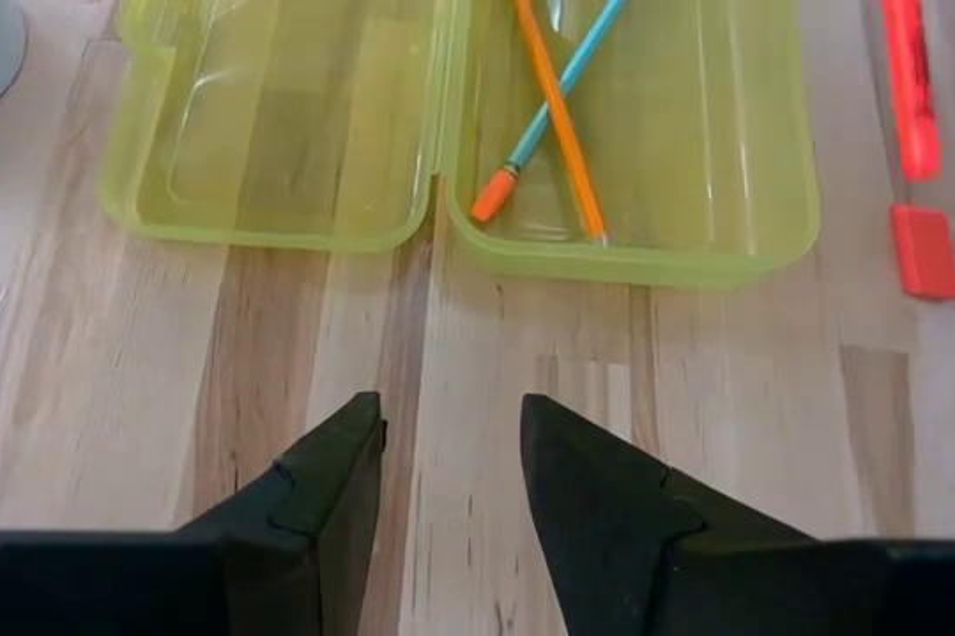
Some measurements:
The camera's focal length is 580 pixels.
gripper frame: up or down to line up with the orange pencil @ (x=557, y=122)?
up
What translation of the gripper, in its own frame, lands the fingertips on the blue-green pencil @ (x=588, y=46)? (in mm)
76 millimeters to the right, 87 millimeters up, 211 millimeters forward
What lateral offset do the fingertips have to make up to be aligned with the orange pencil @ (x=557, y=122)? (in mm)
58 millimeters to the right
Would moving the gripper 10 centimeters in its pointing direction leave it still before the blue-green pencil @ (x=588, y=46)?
yes
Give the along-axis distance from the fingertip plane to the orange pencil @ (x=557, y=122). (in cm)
18.3 centimeters
